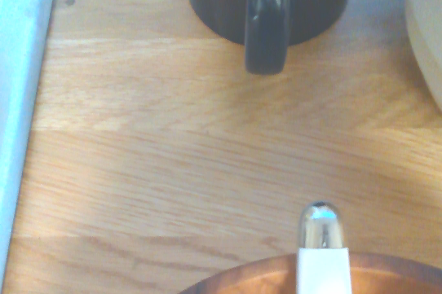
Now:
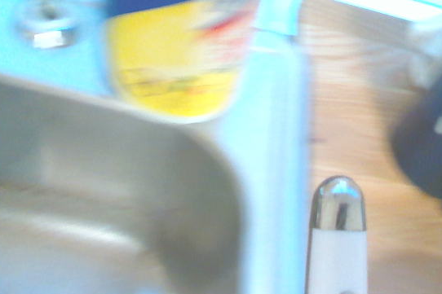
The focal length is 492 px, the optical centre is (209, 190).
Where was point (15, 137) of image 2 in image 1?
out of view
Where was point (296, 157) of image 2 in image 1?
[37, 26]
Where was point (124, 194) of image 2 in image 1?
out of view
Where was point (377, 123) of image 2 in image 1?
out of view
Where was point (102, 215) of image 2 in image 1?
out of view
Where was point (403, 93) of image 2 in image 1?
out of view
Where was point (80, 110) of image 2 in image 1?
out of view
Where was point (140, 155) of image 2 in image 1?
out of view
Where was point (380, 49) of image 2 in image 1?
out of view
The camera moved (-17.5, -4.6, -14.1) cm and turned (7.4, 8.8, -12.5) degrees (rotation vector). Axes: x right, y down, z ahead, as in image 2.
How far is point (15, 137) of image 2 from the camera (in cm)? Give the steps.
Same point in image 1: out of view, so can't triangulate
Depth ≈ 44.6 cm
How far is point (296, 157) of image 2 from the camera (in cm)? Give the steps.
Same point in image 1: (37, 26)
Lens distortion: small
Corrected for the turn = (37, 26) rotated by (-7.4, -8.8, 12.5) degrees = (-9, 44)
Parallax in x = -9 - 296 = -305 px
Pixels from centre = -9 - 209 = -218 px
Depth = (focal length · move right - pixels from centre · move ahead) / parallax = (492 · (-17.5) - (-218) · (-14.1)) / (-305) = (-8610 - 3073.8) / (-305) = -11683.8 / (-305) = 38.3 cm
